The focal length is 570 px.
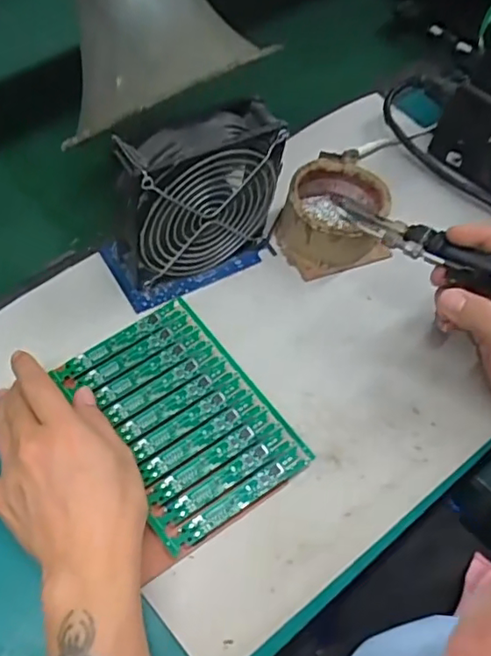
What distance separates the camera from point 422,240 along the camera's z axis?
1.465 ft

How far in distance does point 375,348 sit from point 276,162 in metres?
0.17

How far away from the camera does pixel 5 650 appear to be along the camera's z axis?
314 mm

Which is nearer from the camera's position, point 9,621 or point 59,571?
point 59,571

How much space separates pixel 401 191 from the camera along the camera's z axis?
0.60m

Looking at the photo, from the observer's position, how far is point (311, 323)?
0.49 m

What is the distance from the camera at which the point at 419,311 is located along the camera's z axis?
50.2 cm

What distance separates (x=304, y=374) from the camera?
1.510 ft

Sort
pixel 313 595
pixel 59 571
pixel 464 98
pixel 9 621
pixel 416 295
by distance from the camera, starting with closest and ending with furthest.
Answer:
pixel 59 571
pixel 9 621
pixel 313 595
pixel 416 295
pixel 464 98

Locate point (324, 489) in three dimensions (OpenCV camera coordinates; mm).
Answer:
(56, 115, 402)

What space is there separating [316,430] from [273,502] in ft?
0.23

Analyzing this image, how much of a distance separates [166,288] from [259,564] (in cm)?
23.3

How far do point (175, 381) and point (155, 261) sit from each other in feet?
0.32

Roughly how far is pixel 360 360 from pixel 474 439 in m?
0.10

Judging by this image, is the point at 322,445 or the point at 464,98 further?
the point at 464,98

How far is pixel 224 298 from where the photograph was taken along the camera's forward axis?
48.6 cm

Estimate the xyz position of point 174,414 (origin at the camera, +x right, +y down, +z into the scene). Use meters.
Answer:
(-0.052, 0.063, 0.406)

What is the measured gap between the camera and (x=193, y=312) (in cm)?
45.7

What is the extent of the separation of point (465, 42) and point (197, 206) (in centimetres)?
43.7

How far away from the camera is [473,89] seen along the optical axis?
1.891ft

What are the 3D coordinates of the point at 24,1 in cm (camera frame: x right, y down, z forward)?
(-25.9, -37.2, 69.7)

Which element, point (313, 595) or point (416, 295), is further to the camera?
point (416, 295)

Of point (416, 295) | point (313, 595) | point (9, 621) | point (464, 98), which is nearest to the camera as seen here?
point (9, 621)
